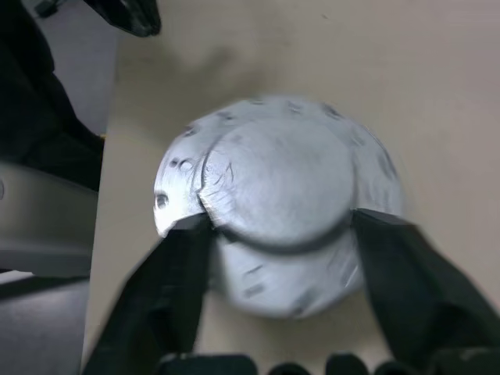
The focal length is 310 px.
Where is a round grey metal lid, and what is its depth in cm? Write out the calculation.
Position in the image: (276, 167)
Edges: (175, 140), (355, 250)
Size in pixels = √((355 - 175)² + (250 - 140)²) = 211 px
Physical size ≈ 7.5 cm
Distance from the camera = focal length · physical size / size in pixels = 310 · 7.5 / 211 = 11.0 cm
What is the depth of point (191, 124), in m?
0.12
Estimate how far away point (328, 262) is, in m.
0.09
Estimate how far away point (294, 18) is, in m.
0.20
